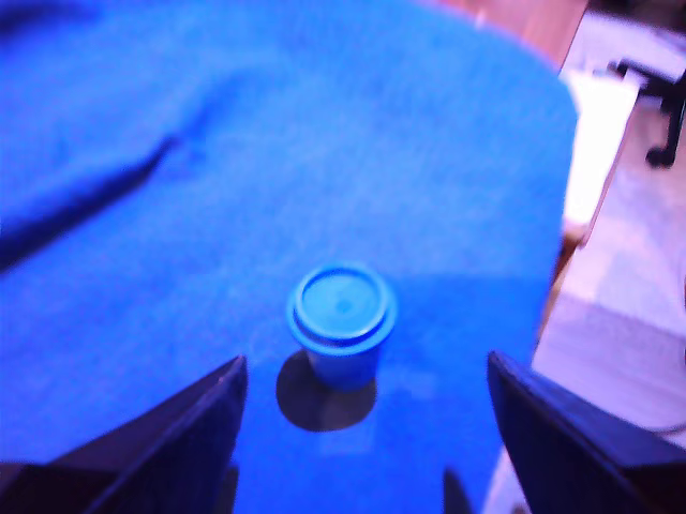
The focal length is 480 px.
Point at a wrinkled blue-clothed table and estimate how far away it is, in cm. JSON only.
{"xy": [162, 214], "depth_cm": 22.9}
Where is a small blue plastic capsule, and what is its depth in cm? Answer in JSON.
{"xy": [342, 320], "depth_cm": 15.1}
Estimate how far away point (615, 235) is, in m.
1.34
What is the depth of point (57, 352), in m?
0.18
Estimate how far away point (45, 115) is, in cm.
27.4
